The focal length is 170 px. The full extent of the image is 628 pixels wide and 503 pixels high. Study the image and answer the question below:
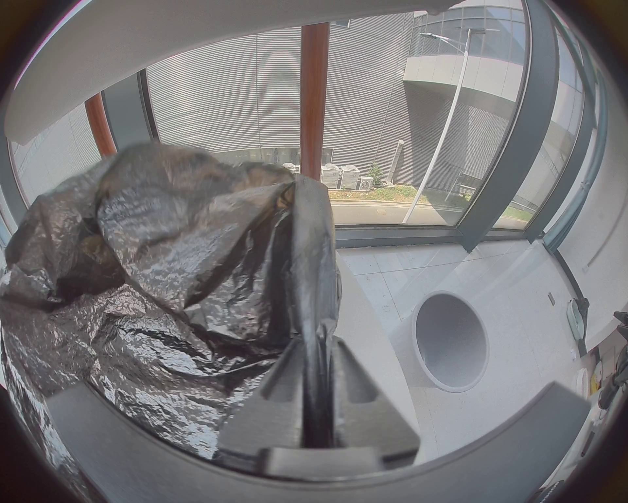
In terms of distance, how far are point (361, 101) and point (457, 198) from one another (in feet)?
2.31

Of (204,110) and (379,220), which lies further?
(379,220)

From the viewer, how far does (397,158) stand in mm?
536

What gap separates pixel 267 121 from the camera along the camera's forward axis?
402 mm

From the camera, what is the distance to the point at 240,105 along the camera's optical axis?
35.3cm

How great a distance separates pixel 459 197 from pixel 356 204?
593 mm

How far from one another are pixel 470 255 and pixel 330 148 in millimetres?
978

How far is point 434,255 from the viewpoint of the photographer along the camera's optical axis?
2.454 ft

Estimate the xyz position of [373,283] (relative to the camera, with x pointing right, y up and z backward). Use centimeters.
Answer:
(22.7, -12.2, -61.9)

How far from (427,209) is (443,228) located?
0.21 metres

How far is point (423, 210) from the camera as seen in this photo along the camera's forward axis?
73.5 cm

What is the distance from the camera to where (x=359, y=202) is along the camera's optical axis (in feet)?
2.20

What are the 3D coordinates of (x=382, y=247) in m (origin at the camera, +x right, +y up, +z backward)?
(0.316, 0.018, -0.752)

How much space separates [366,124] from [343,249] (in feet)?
1.58

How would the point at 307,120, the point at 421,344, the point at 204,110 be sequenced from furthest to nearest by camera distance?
the point at 421,344 → the point at 204,110 → the point at 307,120

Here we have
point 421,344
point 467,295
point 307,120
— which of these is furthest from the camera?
point 467,295

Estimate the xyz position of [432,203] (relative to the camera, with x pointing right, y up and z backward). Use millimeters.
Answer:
(577, 235, -709)

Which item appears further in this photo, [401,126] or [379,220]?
[379,220]

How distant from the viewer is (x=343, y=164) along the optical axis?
1.773 ft

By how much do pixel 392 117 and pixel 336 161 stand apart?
239 mm

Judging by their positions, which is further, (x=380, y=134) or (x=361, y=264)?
(x=361, y=264)

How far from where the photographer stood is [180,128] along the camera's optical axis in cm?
34.9

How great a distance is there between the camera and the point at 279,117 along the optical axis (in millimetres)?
400
